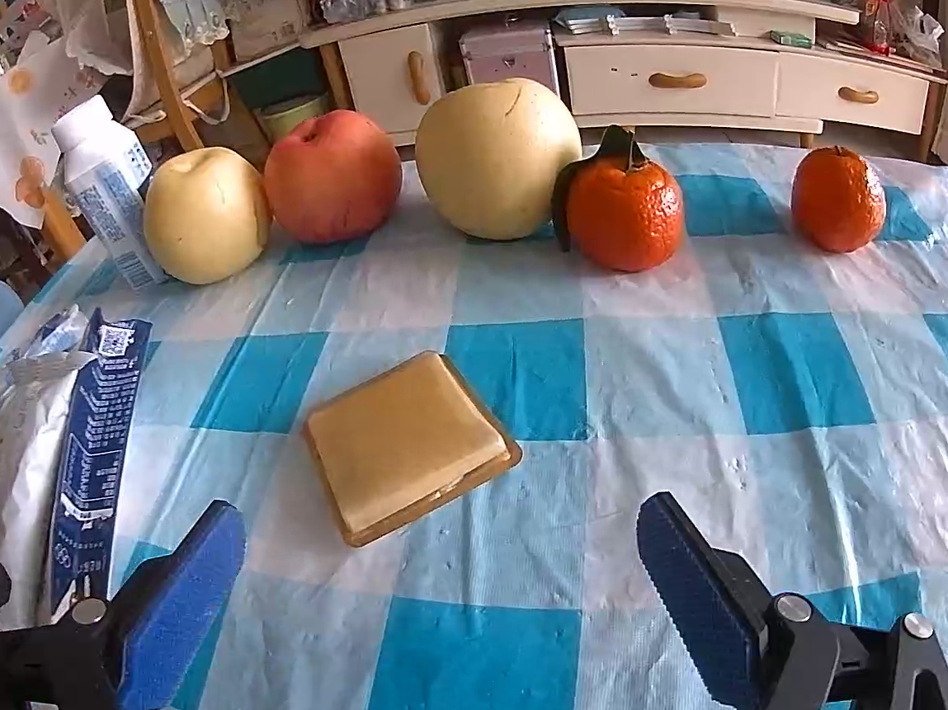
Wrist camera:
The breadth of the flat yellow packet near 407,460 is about 2.3 in.
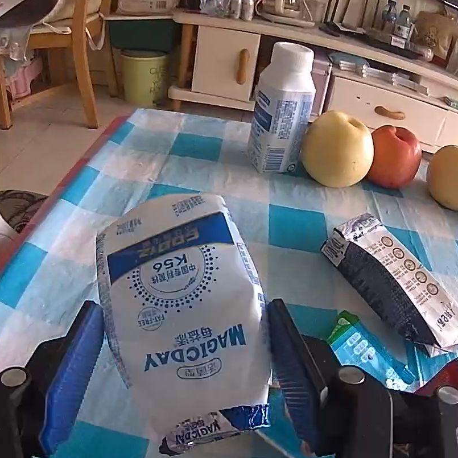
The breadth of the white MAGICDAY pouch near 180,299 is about 2.1 in.
